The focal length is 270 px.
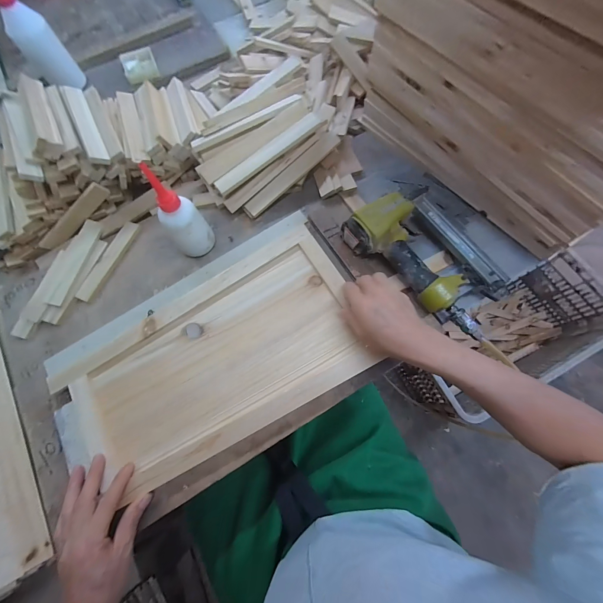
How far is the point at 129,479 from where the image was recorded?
353 mm

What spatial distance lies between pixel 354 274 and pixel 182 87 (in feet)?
1.712

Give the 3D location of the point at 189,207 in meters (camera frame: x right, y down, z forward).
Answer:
(-0.167, -0.141, 0.405)

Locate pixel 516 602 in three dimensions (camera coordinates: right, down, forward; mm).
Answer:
(151, 211, 190)

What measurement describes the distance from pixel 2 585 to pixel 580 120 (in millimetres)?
823

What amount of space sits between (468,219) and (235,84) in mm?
509

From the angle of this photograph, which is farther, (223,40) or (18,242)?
(223,40)

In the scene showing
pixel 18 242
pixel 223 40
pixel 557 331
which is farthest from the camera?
pixel 557 331

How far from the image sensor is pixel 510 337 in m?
0.989

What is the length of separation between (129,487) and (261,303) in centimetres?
29.8

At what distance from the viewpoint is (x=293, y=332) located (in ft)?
1.381

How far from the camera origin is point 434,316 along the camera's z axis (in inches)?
16.76

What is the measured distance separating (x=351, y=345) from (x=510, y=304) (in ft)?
3.217

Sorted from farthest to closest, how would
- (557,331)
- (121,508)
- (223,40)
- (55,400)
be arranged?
(557,331) > (223,40) > (55,400) > (121,508)

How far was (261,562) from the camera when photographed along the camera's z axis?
0.360m

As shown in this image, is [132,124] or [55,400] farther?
[132,124]

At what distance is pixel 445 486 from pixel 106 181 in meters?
1.292

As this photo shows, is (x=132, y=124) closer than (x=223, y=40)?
Yes

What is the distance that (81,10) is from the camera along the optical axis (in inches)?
27.42

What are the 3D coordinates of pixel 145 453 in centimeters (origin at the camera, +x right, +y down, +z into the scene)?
(-20.9, 20.4, 36.3)

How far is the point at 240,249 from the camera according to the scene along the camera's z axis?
46.3cm

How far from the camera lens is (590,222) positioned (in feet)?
1.098

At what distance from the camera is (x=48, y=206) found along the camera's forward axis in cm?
45.3
